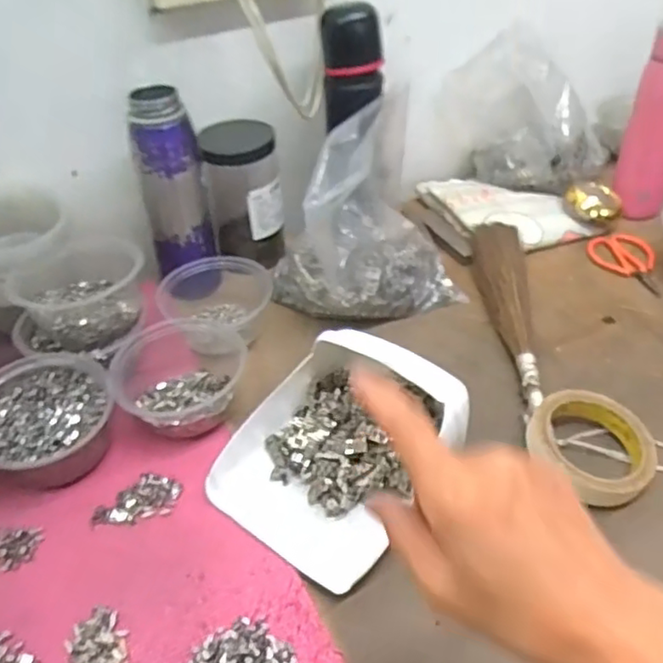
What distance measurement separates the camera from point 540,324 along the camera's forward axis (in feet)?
2.142

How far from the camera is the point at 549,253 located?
2.422ft

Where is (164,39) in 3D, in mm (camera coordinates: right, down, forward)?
(-167, -292, 644)

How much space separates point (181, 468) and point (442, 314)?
0.315 m

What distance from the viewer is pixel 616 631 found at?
0.760 feet

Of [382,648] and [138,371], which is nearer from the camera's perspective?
[382,648]

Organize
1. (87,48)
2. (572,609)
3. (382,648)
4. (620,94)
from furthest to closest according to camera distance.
(620,94) > (87,48) > (382,648) > (572,609)

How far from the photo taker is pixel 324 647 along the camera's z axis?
0.418m

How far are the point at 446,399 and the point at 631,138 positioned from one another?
0.479 metres

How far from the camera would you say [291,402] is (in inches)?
21.52

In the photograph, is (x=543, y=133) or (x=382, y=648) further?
(x=543, y=133)

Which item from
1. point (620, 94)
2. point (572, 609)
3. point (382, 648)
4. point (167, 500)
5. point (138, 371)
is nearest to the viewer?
point (572, 609)

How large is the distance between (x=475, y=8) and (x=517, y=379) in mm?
476

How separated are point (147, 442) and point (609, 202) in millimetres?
589

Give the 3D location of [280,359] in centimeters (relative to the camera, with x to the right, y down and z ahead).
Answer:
(-5.1, 2.8, 64.9)

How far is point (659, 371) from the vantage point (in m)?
0.603

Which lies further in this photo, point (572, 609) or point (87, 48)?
point (87, 48)

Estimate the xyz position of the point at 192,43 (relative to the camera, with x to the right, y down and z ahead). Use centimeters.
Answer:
(-14.1, -29.2, 65.4)

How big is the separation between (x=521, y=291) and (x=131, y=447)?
1.344 feet

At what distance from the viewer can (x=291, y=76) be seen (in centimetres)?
68.9

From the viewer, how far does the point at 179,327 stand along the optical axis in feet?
2.002

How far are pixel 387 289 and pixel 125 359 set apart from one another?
25.8 centimetres

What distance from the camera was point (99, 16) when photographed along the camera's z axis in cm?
70.0
